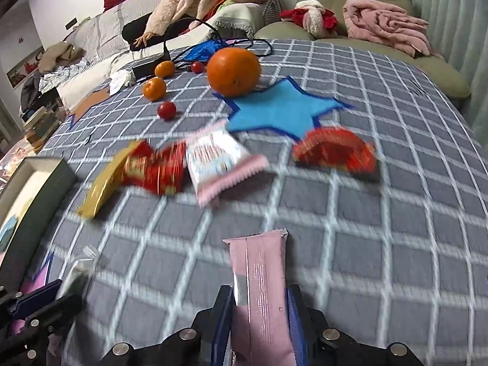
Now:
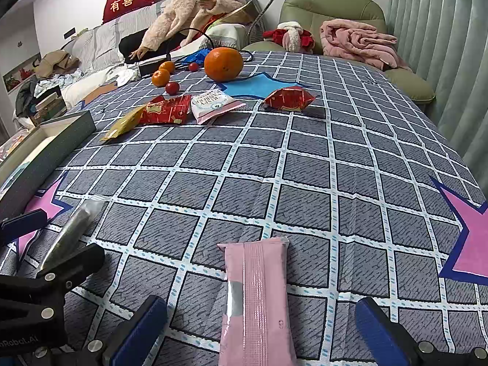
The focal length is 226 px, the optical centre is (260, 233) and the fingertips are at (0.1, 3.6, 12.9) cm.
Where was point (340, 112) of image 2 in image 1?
[397, 166]
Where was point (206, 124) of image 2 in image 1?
[210, 203]
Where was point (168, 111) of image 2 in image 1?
[155, 178]
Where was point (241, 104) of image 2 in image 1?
[260, 163]
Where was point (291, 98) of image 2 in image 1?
[338, 154]
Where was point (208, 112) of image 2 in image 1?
[211, 180]
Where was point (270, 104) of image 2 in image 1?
[306, 162]
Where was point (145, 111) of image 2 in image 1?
[125, 174]
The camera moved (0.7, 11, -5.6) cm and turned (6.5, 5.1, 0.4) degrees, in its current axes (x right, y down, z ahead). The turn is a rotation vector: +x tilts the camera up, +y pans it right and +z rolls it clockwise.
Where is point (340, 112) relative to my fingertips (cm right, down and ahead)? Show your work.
In image 1: (397, 166)
Lens distortion: too large to triangulate
Depth: about 24.1 cm
Right of the camera: about 10.0 cm
Down from the camera: about -15.2 cm
Offset = (right, down, depth) - fingertips = (10.0, -15.2, 24.1) - (0.1, 3.6, 12.9) = (9.9, -18.8, 11.2) cm
Would the fingertips close on that exact spot? no
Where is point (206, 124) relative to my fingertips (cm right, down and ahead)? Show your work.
In image 1: (210, 203)
Lens distortion: too large to triangulate
Depth: about 21.6 cm
Right of the camera: about -5.7 cm
Down from the camera: about -11.6 cm
Offset = (right, down, depth) - fingertips = (-5.7, -11.6, 21.6) - (0.1, 3.6, 12.9) = (-5.8, -15.2, 8.7) cm
Would the fingertips close on that exact spot? no
